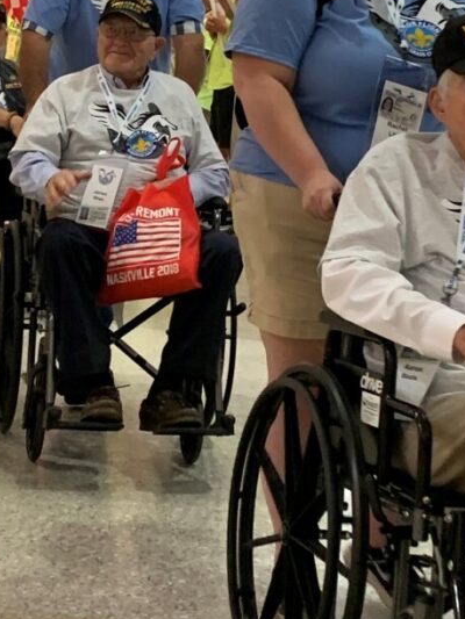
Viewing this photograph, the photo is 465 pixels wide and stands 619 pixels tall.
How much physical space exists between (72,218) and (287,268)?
0.95 metres

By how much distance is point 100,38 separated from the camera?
3465 mm

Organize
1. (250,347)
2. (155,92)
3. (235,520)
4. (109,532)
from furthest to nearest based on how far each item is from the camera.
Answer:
(250,347) > (155,92) > (109,532) > (235,520)

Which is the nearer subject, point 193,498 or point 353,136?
point 353,136

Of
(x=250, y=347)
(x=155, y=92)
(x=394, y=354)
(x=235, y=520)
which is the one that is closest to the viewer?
(x=394, y=354)

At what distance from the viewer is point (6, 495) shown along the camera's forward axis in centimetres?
315

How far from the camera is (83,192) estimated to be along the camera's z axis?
3300 millimetres

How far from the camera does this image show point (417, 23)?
2391 millimetres

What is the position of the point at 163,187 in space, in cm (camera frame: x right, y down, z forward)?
(-17, -30, 322)

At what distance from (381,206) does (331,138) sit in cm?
39

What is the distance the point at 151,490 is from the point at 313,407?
1.34m

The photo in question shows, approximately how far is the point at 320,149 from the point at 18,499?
1.22m

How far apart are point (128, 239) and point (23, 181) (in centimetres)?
35

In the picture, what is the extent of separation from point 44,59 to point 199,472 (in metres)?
1.33

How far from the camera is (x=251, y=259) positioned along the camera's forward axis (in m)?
2.56

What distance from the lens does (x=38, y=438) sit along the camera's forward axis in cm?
333

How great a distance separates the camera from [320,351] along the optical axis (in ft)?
8.39

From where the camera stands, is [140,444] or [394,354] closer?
[394,354]

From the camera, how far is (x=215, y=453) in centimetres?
369

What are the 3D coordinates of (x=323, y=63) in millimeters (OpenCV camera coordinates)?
(168, -453, 2392)

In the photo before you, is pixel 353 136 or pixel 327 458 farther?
pixel 353 136

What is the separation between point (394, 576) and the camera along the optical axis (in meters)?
1.99

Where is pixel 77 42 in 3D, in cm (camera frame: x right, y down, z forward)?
(-47, -81, 388)
